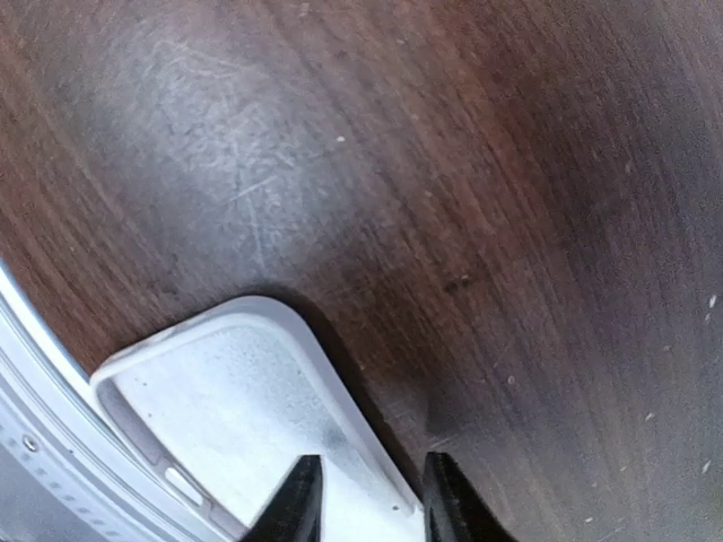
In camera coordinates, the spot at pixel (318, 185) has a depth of 7.7cm.
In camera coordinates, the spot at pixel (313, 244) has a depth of 8.1cm.
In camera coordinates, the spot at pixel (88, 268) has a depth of 8.7cm.
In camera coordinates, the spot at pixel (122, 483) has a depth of 12.7cm.
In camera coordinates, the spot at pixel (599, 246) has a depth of 7.8cm.
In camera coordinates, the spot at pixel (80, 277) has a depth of 8.8cm.
